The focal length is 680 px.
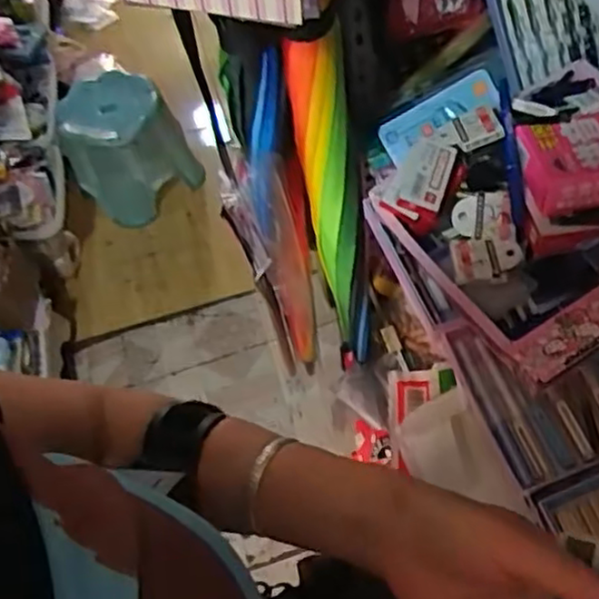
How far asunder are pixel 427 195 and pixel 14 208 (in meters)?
1.22

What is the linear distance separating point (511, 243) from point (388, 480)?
0.33 metres

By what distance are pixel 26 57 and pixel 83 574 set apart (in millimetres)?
1929

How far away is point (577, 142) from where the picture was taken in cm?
58.7

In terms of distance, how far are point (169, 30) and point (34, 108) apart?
0.73 meters

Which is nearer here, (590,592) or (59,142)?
(590,592)

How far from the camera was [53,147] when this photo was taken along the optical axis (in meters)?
1.76

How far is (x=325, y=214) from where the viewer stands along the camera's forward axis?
774 mm

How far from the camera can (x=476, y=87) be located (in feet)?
2.38

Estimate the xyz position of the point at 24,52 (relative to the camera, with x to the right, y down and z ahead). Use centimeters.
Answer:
(-69.1, -62.1, 187.4)

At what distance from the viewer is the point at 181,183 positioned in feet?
6.01

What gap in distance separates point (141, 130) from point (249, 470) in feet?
4.83

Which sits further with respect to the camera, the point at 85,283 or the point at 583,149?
the point at 85,283

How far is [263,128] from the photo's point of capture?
678mm

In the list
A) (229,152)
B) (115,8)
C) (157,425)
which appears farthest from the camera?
(115,8)

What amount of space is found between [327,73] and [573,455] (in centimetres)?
39.3

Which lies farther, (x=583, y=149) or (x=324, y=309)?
(x=324, y=309)

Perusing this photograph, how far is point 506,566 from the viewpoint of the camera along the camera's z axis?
28.1cm

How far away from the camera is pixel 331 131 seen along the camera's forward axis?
2.281 feet

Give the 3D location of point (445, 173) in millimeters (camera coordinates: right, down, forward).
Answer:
(133, -114, 623)

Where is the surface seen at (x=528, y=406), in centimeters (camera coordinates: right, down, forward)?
(19.8, 9.1, 56.7)

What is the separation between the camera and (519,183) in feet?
2.00

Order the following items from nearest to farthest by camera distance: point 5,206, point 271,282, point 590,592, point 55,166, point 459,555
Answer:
point 590,592 → point 459,555 → point 271,282 → point 5,206 → point 55,166
